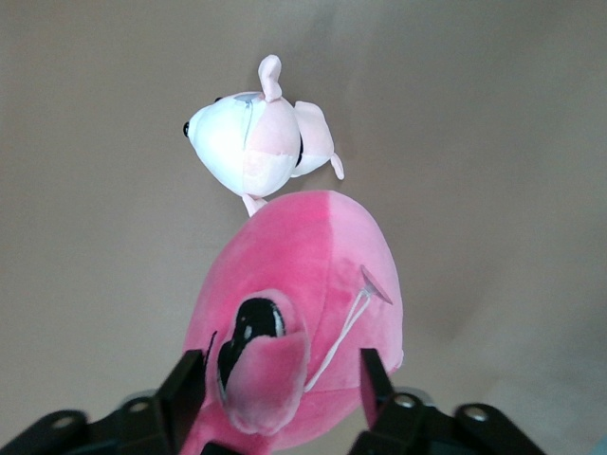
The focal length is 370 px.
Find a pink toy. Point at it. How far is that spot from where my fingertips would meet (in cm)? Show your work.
Where the fingertips would meet: pixel (281, 362), depth ≈ 16.4 cm
Pink toy: pixel (300, 293), depth ≈ 15.1 cm
Ahead = object depth - fingertip depth = 15.1 - 16.4 = -1.3 cm
Right of the fingertips ≈ 0.9 cm
Down from the fingertips ≈ -3.3 cm
Distance = √(ahead² + right² + down²) = √((-1.3)² + 0.9² + (-3.3)²) = 3.7 cm
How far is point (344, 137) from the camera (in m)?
0.494
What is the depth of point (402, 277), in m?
0.559
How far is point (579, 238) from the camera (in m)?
0.524
